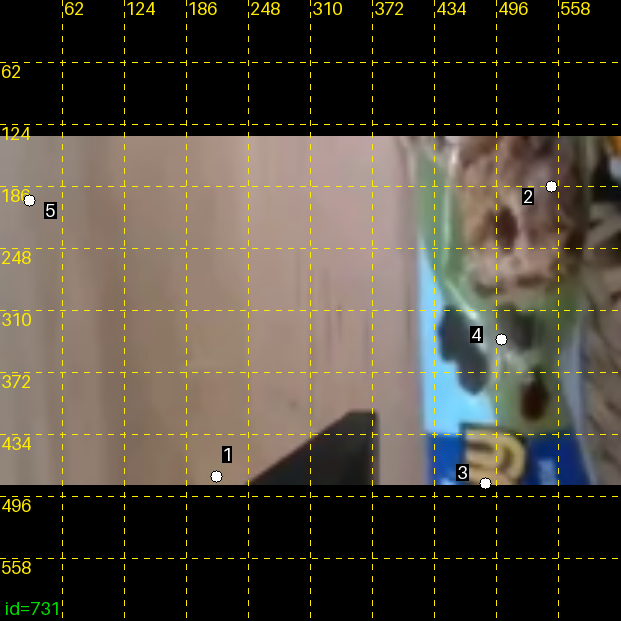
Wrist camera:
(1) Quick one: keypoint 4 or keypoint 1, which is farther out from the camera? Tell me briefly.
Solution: Measured from the camera, the farther of keypoint 1 and keypoint 4 is keypoint 1.
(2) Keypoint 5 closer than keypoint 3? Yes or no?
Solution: no
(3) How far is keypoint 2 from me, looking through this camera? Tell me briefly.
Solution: Keypoint 2 has a depth from the camera of 12.7 centimetres.
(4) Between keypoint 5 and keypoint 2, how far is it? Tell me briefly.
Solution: The vector from keypoint 2 to keypoint 5 has a length of 9.7 centimetres.
